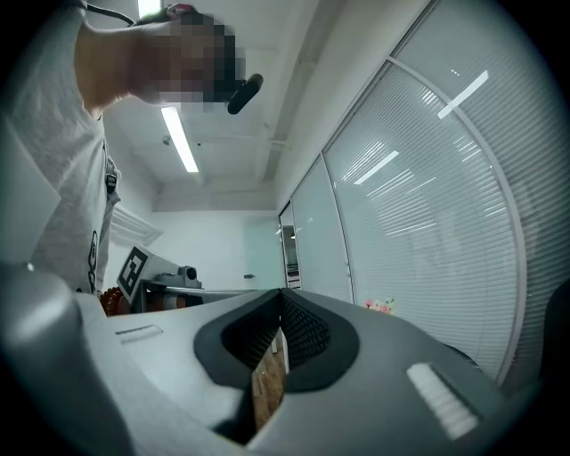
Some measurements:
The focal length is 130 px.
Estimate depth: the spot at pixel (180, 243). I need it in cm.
Maybe 279.1 cm.
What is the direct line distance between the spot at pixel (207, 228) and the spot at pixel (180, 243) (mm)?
approx 791 mm
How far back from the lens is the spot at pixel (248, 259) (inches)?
Around 121.9 in.
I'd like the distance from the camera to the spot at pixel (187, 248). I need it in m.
It's about 2.806 m away.
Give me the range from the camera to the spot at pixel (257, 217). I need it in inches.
135.5 in or so.
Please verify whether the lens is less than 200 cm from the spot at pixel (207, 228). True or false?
False.
